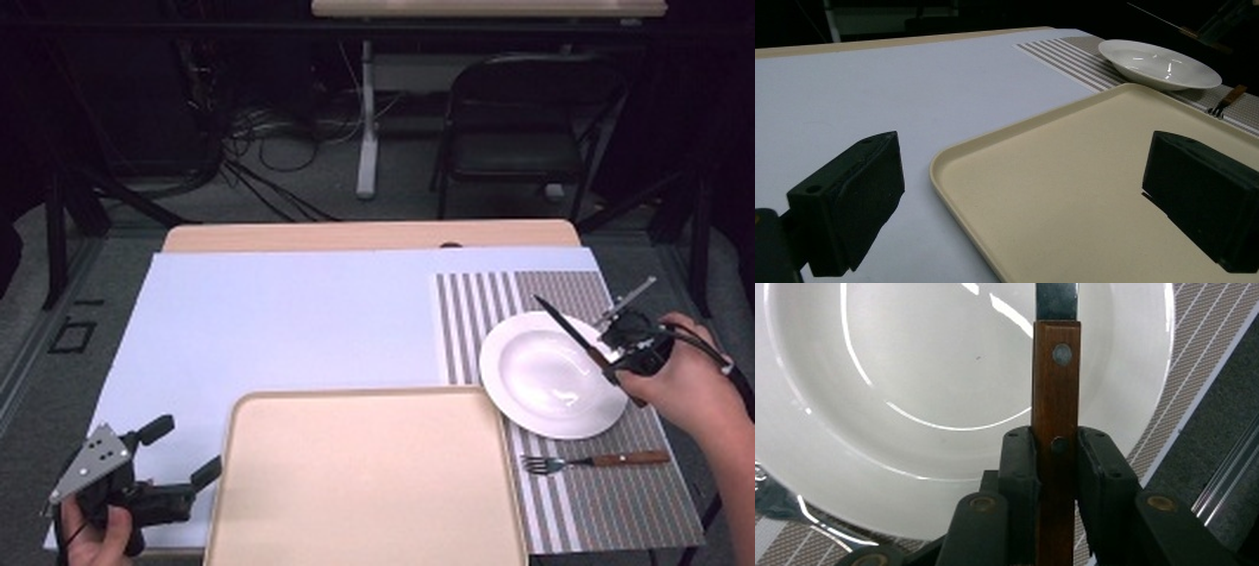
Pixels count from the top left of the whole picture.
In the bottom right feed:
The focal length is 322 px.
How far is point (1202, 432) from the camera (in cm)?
88.6
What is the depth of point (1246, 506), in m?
0.92
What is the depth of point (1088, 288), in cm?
16.8
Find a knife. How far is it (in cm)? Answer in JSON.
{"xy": [1055, 406], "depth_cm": 8.4}
